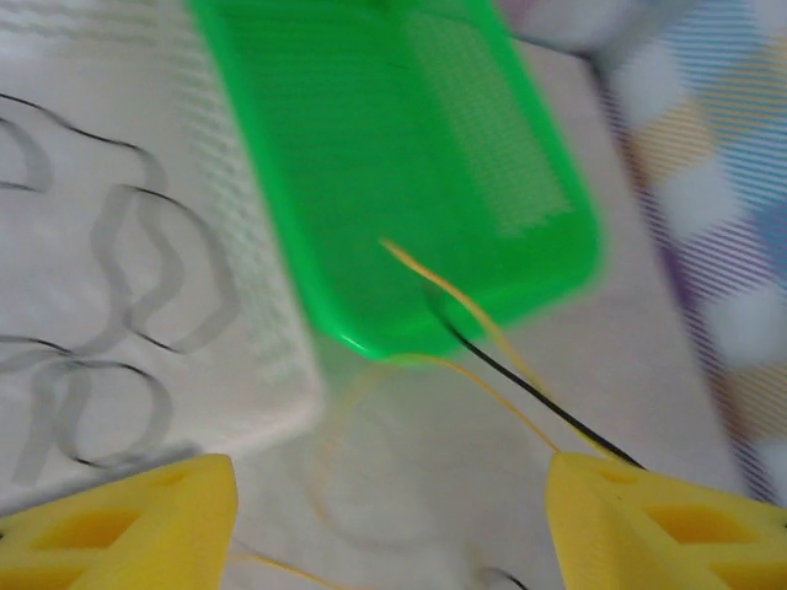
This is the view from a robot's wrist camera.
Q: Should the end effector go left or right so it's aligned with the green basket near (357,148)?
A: left
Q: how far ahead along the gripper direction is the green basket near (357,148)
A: 361 millimeters
